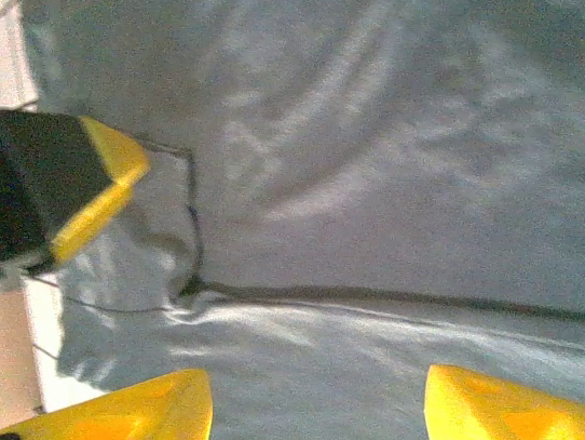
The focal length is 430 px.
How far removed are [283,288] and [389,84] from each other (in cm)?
12.0

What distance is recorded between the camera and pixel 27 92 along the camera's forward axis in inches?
18.15

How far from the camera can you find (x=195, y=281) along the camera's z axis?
29.2 cm

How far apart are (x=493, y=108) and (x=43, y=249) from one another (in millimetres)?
194

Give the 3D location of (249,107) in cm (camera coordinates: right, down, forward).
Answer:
(-2.3, -6.2, 23.8)

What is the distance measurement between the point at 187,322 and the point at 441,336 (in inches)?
7.36

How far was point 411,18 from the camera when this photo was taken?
170 millimetres

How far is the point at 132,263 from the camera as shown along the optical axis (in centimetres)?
35.1

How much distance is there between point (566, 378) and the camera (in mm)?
148

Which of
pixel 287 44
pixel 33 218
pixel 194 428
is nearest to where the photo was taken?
pixel 194 428

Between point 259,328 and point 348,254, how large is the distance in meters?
0.081

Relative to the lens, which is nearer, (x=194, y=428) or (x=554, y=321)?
(x=194, y=428)

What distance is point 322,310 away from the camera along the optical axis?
0.719 feet

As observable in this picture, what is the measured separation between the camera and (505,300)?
0.521 ft

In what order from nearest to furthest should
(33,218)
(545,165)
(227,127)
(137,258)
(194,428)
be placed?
1. (194,428)
2. (545,165)
3. (33,218)
4. (227,127)
5. (137,258)

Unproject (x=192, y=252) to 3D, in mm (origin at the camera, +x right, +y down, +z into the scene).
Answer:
(-67, 22, 289)

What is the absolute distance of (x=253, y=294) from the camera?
0.256 metres

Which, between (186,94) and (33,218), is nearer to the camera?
(33,218)

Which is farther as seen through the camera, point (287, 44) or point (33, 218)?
point (287, 44)

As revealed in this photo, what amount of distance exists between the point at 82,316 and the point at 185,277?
20.0cm

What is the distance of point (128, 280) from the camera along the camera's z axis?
0.359 m

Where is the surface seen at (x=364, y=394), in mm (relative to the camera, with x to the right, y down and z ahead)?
(36, 87, 208)

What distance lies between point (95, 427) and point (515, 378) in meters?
0.151
